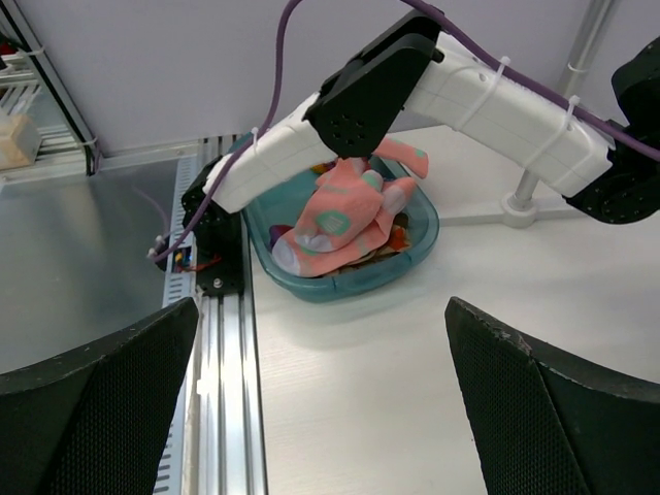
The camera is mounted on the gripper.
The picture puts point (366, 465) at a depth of 430 millimeters.
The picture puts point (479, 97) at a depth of 330 millimeters.
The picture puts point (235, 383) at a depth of 496 millimeters.
